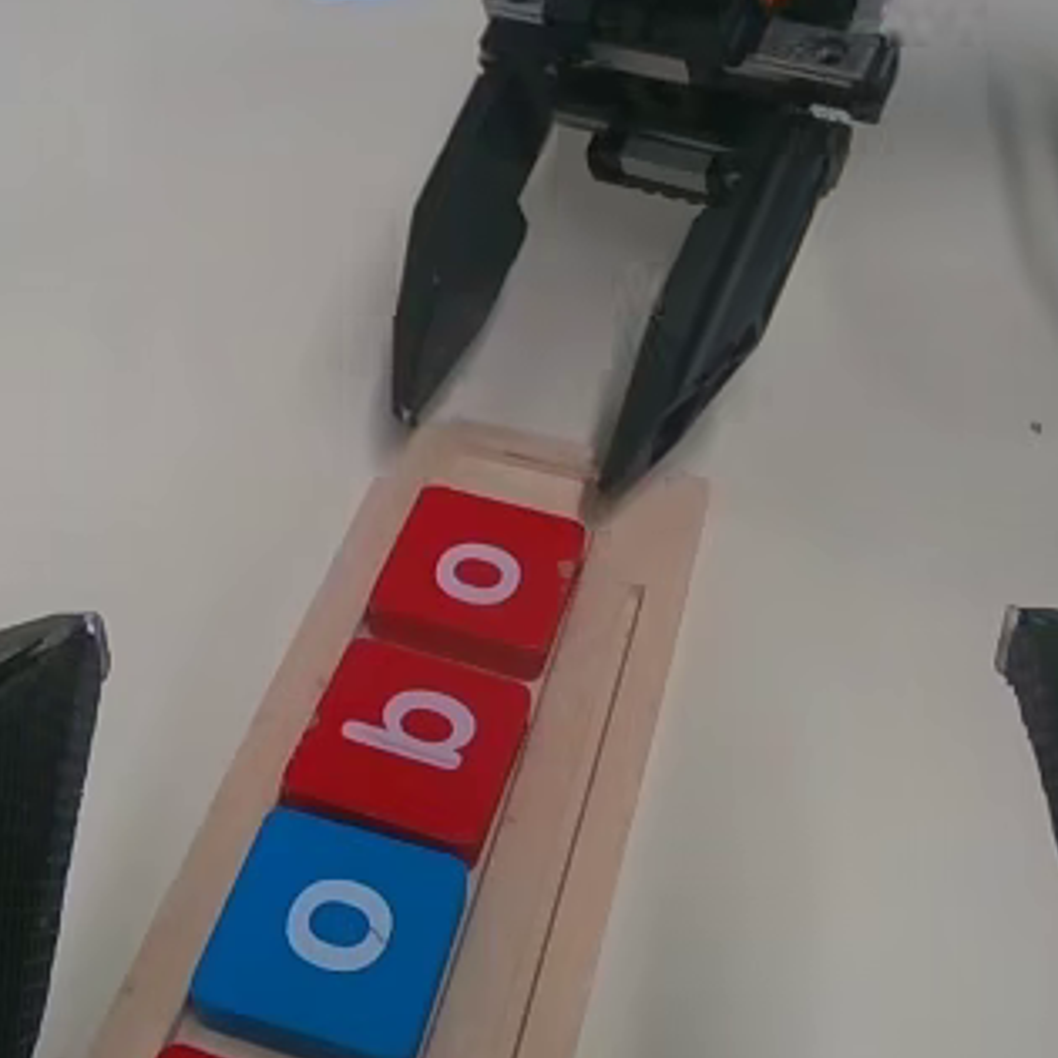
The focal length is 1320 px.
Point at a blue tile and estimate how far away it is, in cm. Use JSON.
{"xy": [334, 935], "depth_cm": 18.0}
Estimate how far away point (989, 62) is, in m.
0.359
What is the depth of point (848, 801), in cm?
20.3
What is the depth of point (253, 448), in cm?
25.4
